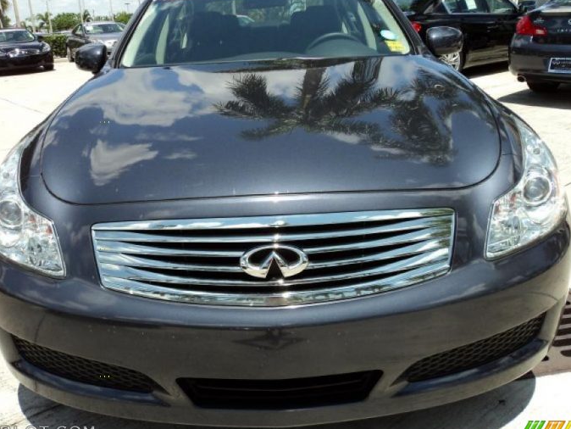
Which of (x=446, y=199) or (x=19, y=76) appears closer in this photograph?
(x=446, y=199)

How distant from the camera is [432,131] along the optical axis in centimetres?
187

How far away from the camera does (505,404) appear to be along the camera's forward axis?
6.84 ft

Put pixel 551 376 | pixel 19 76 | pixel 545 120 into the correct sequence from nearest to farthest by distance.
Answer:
pixel 551 376 < pixel 545 120 < pixel 19 76

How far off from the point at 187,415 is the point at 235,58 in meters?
1.74

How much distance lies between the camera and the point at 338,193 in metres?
1.59

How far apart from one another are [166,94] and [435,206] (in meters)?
1.16

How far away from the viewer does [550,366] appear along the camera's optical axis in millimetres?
2284

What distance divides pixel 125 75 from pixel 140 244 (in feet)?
4.26

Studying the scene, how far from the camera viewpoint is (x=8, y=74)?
1712 cm

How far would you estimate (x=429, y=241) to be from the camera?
5.24 ft

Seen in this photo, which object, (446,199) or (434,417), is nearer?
(446,199)

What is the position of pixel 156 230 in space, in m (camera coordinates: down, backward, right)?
(0.04, -1.58, -0.33)

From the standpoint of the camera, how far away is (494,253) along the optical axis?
1629mm

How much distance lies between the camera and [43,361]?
5.60 feet

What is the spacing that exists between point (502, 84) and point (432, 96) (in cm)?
703

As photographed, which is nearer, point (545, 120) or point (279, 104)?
point (279, 104)

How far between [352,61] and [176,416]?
1.69 metres

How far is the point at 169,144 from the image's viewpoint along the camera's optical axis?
6.03ft

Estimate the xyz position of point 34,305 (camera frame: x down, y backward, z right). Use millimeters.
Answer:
(239, -1597, -660)

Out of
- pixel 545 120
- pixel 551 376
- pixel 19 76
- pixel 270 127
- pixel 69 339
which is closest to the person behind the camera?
pixel 69 339

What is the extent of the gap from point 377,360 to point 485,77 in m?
8.74

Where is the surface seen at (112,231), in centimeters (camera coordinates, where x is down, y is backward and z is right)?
(4, -160, -45)
